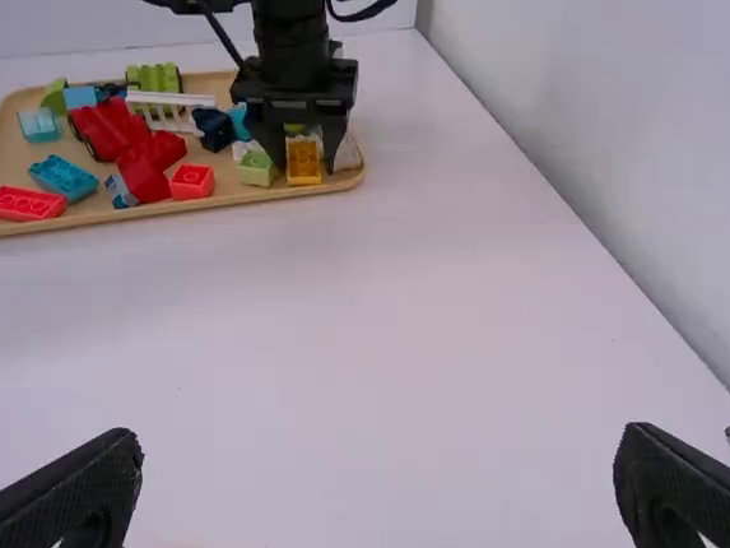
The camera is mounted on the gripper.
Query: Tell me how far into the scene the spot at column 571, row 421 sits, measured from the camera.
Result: 13.6 in
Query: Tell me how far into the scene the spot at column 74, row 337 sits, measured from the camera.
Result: 14.9 in
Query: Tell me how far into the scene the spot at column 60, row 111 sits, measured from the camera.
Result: 22.7 in
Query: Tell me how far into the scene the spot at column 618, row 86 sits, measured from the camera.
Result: 18.0 in
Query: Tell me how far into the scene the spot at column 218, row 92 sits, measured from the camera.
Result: 25.0 in
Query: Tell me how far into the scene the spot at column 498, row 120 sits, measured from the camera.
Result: 26.2 in
